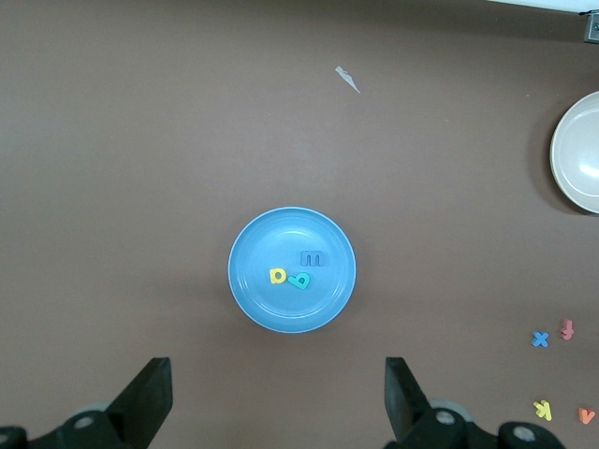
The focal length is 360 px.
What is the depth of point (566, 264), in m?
0.601
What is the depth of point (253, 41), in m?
0.566
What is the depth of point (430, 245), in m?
0.592
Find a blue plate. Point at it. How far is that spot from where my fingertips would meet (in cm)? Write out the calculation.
Where the fingertips would meet: pixel (279, 365), depth ≈ 16.4 cm
Blue plate: pixel (292, 259), depth ≈ 58.0 cm
Ahead = object depth − fingertip depth = 58.0 − 16.4 = 41.6 cm
Right of the fingertips ≈ -0.5 cm
Down from the fingertips ≈ -1.3 cm
Straight-line distance = √(ahead² + right² + down²) = √(41.6² + (-0.5)² + (-1.3)²) = 41.6 cm
